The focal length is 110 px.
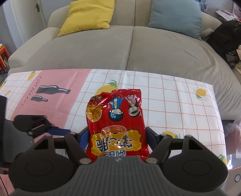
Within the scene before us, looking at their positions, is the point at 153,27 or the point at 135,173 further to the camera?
the point at 153,27

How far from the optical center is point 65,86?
36.4 centimetres

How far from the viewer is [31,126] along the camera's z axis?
15.6cm

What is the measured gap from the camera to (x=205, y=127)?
24.4cm

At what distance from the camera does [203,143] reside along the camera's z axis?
0.714ft

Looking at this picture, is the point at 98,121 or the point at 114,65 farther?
the point at 114,65

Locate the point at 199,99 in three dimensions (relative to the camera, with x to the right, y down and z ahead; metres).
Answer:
(0.267, -0.008, 0.305)

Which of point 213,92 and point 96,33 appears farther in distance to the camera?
point 96,33

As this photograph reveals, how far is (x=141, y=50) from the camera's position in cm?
48.2

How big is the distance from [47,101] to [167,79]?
0.423m

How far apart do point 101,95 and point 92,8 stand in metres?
0.886

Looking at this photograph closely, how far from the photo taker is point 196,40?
579 millimetres

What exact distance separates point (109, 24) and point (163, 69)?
2.352ft

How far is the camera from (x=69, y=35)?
26.62 inches

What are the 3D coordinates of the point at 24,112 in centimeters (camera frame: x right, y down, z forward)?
(-34.7, 4.1, 30.3)

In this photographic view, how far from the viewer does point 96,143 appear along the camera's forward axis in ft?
0.369

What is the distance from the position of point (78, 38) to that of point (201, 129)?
77.7cm
